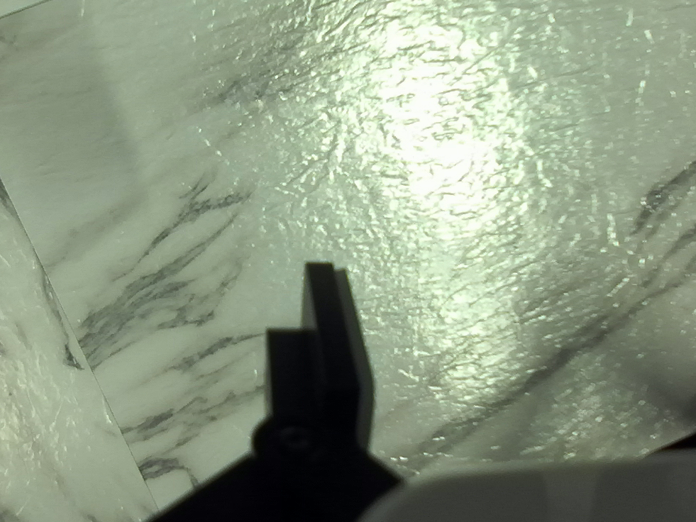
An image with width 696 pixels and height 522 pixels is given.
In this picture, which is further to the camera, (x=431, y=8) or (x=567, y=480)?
(x=431, y=8)

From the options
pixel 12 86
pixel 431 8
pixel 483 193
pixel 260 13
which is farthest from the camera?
pixel 483 193

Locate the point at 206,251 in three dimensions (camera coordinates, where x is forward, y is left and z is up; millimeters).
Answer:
(305, 57, 4)

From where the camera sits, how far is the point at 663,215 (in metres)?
0.389

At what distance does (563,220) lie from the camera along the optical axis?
0.368 m

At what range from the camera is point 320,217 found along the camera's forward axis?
321 mm

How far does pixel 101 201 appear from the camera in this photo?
28.3cm

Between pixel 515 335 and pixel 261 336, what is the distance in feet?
0.415

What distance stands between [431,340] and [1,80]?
0.214 m

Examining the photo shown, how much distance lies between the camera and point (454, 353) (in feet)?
1.202

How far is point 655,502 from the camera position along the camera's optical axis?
77 mm

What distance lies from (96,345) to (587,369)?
24.3 cm

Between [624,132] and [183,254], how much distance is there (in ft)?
0.674

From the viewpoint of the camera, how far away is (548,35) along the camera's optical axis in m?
0.336

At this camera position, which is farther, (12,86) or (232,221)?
(232,221)

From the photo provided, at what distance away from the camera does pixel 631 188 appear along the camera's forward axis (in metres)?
0.377

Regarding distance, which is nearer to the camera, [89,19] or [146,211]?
[89,19]

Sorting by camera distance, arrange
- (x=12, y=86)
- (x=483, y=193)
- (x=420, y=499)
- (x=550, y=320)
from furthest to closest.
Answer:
(x=550, y=320) > (x=483, y=193) > (x=12, y=86) > (x=420, y=499)

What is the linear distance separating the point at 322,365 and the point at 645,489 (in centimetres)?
4.8

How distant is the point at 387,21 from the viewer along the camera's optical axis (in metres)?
0.308

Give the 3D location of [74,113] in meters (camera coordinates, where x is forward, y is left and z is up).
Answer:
(0.271, 0.100, 0.054)

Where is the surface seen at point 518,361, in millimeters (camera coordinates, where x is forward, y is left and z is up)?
(382, -81, -49)
